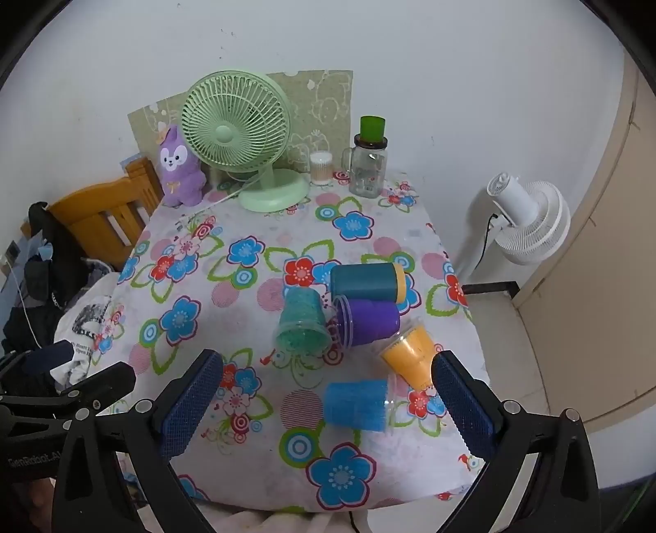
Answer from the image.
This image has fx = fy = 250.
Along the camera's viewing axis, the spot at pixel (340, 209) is 541 mm out.
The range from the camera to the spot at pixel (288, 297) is 351 mm.
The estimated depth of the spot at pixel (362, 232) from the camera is 493 mm.
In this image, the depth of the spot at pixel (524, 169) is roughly 616 mm.
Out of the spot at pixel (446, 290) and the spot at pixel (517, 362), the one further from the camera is the spot at pixel (517, 362).
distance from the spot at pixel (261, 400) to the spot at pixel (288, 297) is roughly 149 mm
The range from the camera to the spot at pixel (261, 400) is 306 mm.
